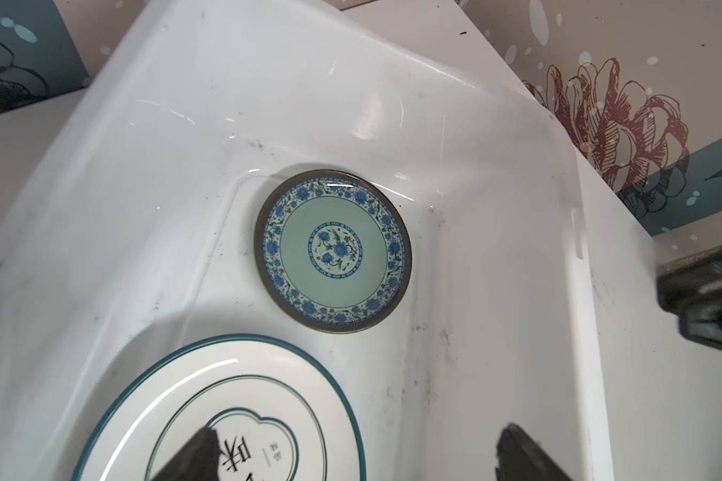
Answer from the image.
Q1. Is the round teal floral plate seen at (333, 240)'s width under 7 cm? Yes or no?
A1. no

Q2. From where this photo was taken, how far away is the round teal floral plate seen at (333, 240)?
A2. approximately 35.6 cm

